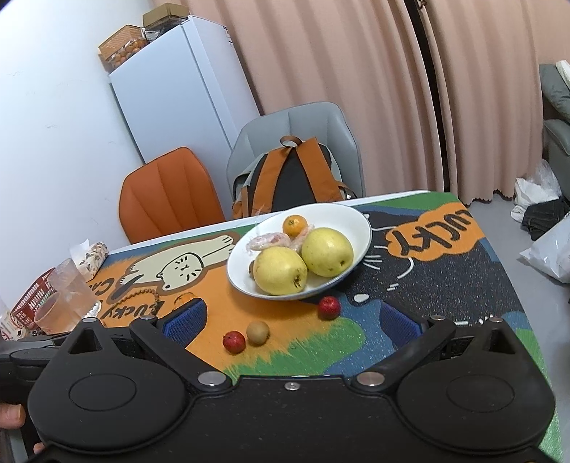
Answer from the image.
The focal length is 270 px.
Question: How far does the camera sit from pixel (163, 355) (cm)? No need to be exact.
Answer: Approx. 6 cm

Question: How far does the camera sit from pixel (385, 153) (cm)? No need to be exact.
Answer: Approx. 142 cm

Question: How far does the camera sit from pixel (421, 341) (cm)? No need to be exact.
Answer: Approx. 7 cm

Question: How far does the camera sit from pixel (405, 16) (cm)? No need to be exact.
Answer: Approx. 94 cm

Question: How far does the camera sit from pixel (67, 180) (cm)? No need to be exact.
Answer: Approx. 81 cm

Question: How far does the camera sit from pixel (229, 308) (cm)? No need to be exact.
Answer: Approx. 36 cm

